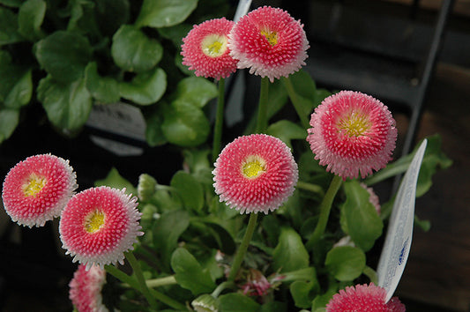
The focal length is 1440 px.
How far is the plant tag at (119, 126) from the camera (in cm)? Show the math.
Edge pixels: (86, 125), (145, 125)
Actual size: about 4.0 cm
Size in the image = 145 - 86 = 59 px
Distance from the camera = focal length * actual size / size in the image = 1440 * 4.0 / 59 = 97.6 cm
